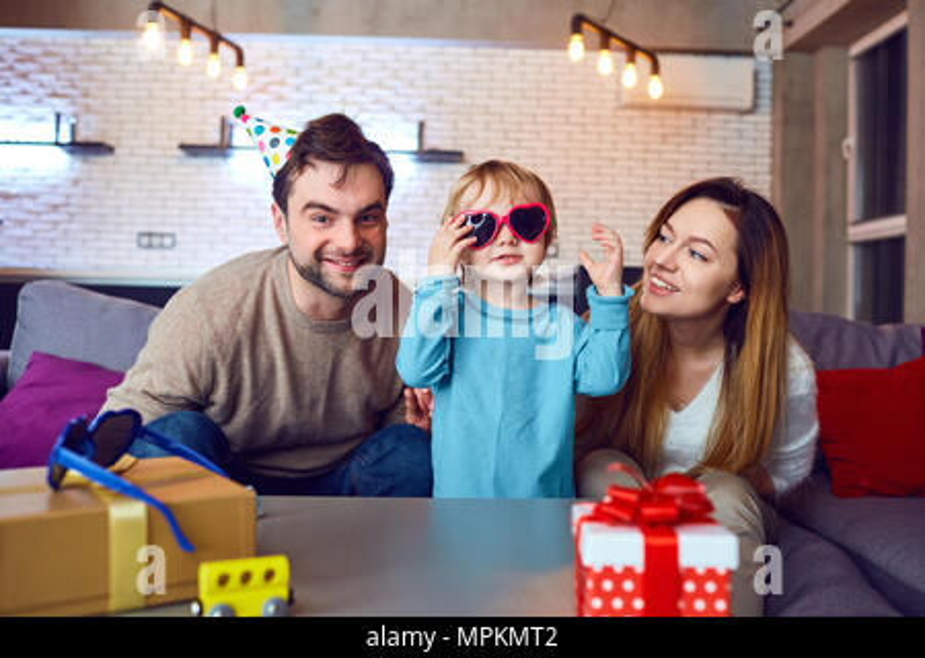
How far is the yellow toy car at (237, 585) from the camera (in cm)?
81.2
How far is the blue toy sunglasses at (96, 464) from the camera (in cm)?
88.2
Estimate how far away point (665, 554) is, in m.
0.786
